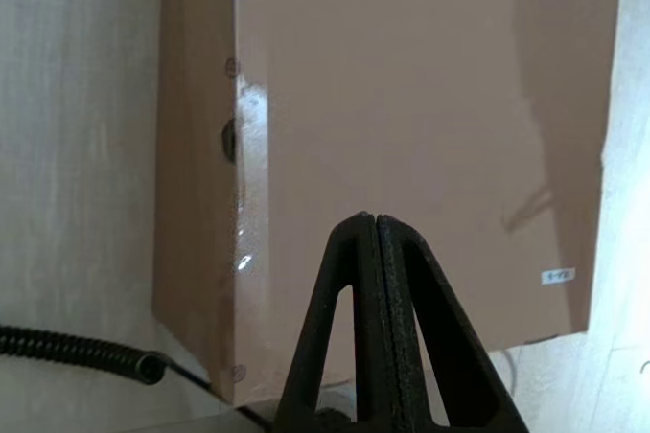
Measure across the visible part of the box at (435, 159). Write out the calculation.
Physical span ~ 35.8 cm
Edges: (157, 151), (600, 164)
Apparent span = sqrt((600 - 157)**2 + (164 - 151)**2) = 443 px
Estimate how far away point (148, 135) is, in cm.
46.7
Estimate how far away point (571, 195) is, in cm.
51.3
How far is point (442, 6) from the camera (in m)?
0.41
